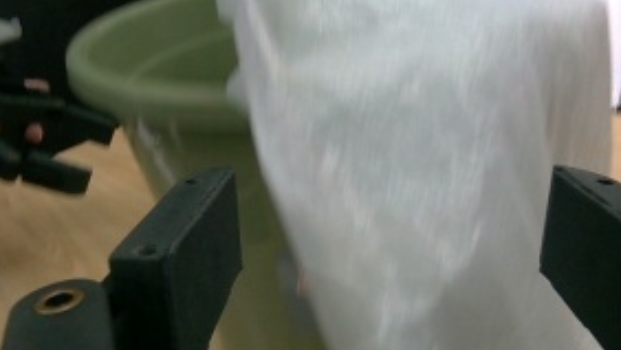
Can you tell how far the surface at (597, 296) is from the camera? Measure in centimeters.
8.0 cm

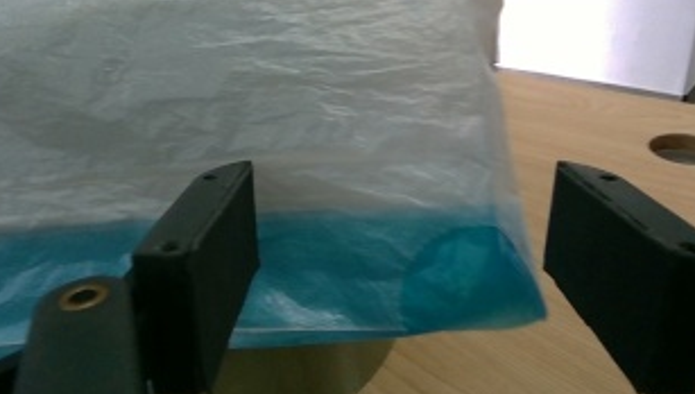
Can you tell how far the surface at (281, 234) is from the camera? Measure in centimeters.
12.5 cm

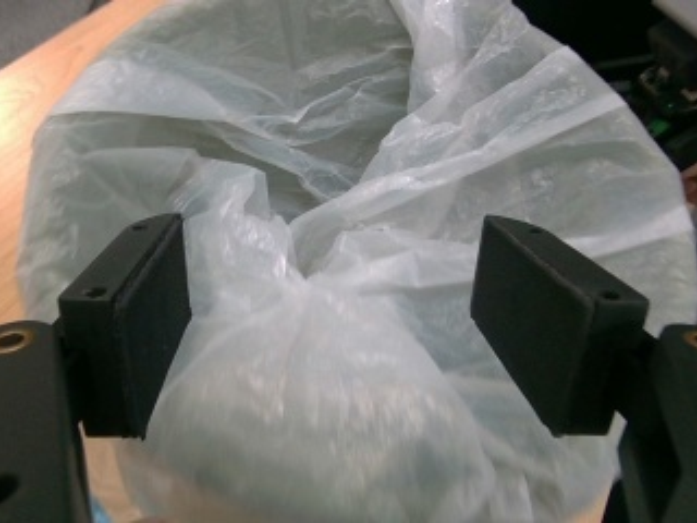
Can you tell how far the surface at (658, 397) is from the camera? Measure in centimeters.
6.9 cm

